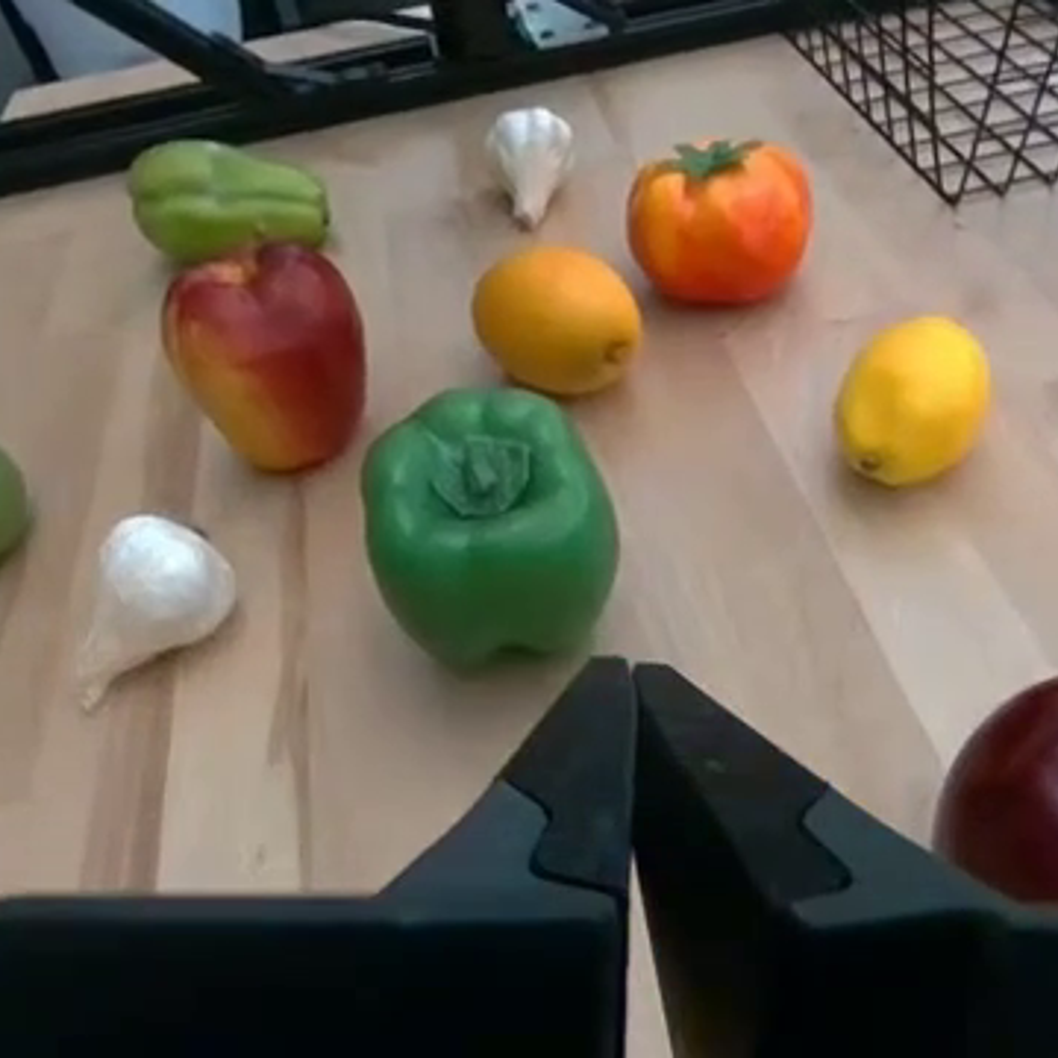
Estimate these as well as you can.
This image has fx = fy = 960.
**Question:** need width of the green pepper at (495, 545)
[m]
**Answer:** approximately 0.070 metres

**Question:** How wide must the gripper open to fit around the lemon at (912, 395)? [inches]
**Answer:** approximately 2.0 inches

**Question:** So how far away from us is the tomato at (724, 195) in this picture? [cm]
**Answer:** approximately 39.8 centimetres

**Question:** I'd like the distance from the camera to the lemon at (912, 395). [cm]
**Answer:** approximately 32.4 centimetres

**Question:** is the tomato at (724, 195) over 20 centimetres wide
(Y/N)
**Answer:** N

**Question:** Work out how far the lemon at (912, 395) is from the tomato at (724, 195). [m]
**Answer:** approximately 0.130 metres

